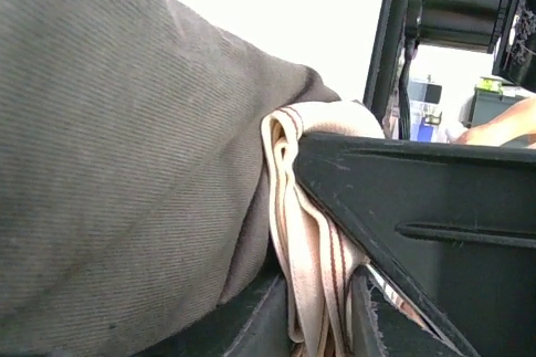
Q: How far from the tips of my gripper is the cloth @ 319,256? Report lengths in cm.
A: 1.8 cm
